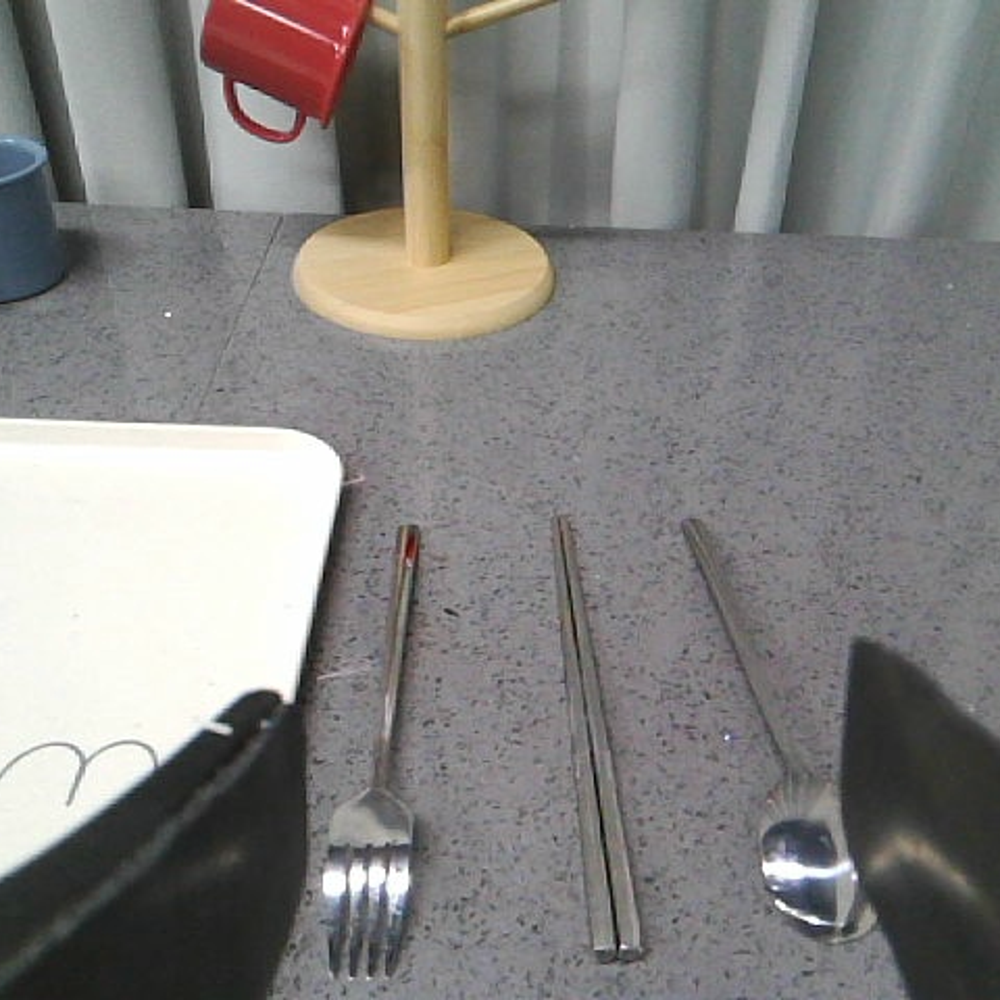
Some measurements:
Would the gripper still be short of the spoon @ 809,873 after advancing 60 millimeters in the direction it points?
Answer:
yes
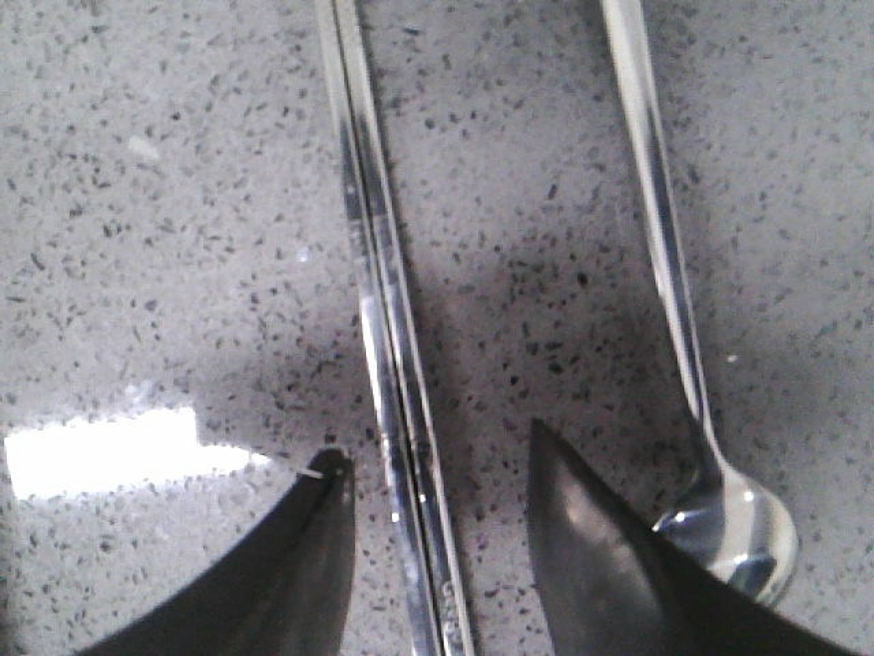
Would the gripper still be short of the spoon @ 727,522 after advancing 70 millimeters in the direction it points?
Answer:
no
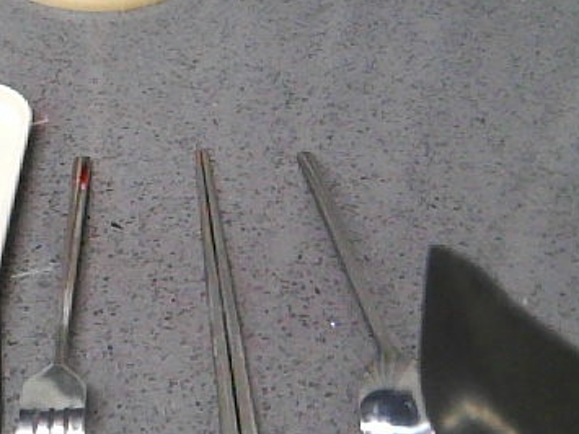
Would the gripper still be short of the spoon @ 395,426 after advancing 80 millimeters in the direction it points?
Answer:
yes
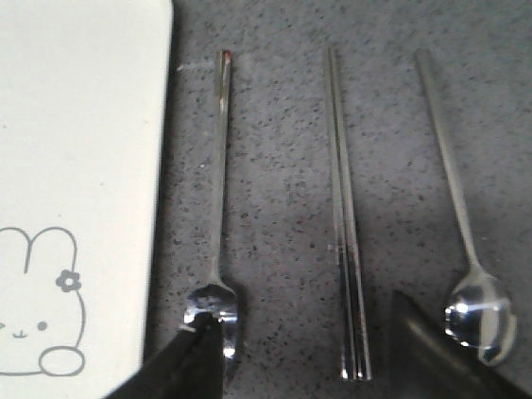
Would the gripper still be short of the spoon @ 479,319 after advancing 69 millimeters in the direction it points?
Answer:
yes
